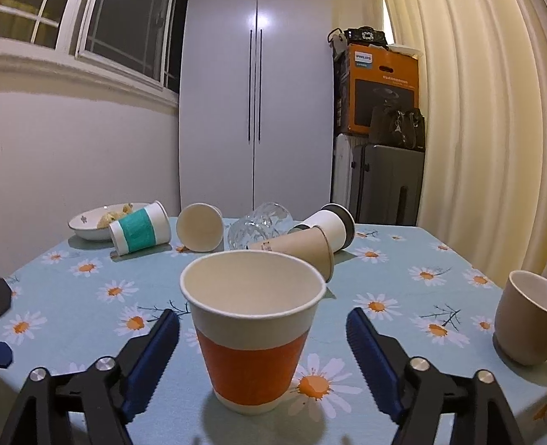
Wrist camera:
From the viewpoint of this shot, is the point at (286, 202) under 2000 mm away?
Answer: yep
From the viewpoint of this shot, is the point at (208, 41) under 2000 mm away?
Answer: yep
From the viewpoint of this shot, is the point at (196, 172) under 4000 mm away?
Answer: yep
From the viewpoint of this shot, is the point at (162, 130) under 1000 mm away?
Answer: nope
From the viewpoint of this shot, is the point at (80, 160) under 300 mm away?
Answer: nope
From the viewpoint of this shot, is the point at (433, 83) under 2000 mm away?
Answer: yep
